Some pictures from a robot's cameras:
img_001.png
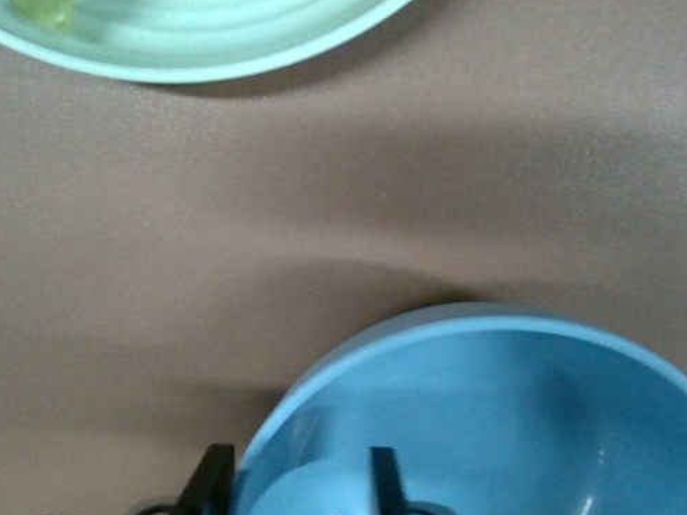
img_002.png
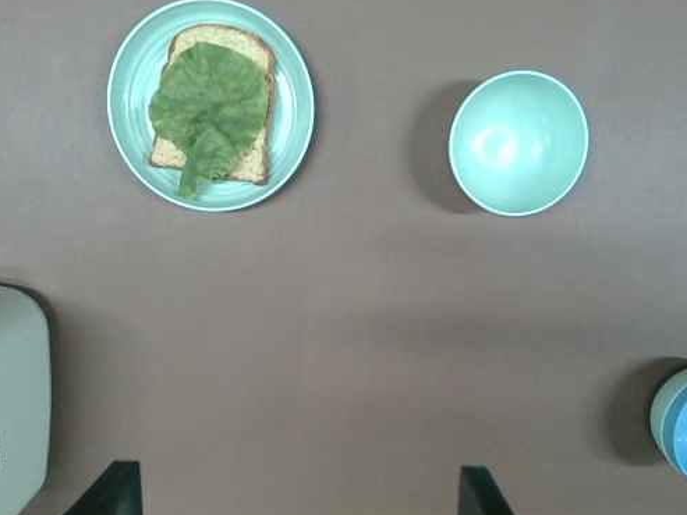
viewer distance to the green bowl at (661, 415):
23 inches
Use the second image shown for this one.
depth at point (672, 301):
24 inches
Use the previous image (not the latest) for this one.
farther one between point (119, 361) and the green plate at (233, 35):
Point (119, 361)
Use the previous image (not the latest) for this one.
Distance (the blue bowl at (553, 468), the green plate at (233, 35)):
7 inches
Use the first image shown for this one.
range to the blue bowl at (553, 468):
7 inches
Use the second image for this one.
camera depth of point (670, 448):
22 inches
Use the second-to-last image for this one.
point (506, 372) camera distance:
7 inches
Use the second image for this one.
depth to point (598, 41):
22 inches
